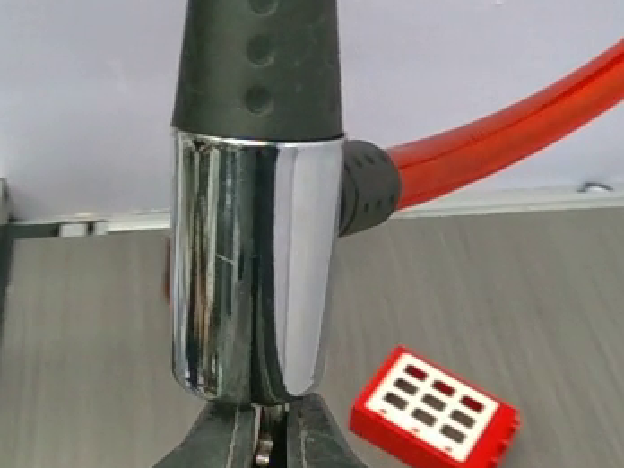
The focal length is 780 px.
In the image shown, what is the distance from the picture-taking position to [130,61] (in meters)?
0.63

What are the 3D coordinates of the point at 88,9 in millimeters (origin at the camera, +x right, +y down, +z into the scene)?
(-168, -167, 596)

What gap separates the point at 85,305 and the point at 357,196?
1.707 ft

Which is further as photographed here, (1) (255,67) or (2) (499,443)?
(2) (499,443)

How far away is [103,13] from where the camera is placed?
0.60m

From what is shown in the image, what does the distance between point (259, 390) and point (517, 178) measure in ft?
2.32

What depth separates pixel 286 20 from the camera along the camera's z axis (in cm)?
10.5

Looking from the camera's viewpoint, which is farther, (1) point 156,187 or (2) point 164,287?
(1) point 156,187

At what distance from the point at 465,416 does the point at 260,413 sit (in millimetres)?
420

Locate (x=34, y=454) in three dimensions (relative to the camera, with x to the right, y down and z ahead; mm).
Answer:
(-189, 150, 511)

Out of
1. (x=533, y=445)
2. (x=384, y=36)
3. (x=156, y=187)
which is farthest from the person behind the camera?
(x=156, y=187)

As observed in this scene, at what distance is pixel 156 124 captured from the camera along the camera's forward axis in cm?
67.9

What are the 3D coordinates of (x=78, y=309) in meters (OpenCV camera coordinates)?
(-0.184, 0.059, 0.600)

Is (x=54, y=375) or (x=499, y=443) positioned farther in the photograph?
(x=54, y=375)

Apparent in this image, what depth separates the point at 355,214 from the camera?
0.12 metres

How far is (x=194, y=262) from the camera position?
0.364 ft

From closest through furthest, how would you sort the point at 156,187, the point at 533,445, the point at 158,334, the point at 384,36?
the point at 533,445, the point at 158,334, the point at 384,36, the point at 156,187

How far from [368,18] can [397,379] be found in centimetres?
29.0

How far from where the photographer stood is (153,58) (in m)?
0.63

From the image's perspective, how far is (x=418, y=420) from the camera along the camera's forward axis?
511 millimetres

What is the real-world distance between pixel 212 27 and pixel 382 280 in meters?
0.55

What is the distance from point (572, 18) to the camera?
2.178ft

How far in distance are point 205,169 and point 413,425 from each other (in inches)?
16.98
